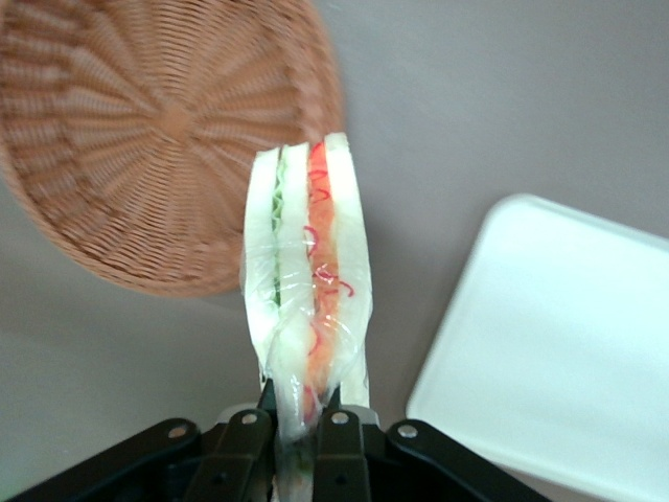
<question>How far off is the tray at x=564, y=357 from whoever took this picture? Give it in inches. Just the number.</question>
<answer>15.5</answer>
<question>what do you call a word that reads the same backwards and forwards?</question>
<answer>it's called a palindrome.</answer>
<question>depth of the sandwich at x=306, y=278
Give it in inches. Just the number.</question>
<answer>5.8</answer>
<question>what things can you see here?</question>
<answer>a wrapped sandwich, a wicker basket, a white tray and a black gripper</answer>
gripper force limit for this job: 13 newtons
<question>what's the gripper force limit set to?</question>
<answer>the gripper force limit is 13 newtons.</answer>
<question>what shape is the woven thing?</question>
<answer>it's round.</answer>
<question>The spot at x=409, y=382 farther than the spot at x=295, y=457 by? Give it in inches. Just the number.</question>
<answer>11.7</answer>
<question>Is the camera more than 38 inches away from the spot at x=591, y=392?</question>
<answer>no</answer>
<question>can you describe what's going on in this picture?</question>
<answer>a black gripper is holding a plastic-wrapped sandwich above a grey surface, with a wicker basket and a white tray nearby.</answer>
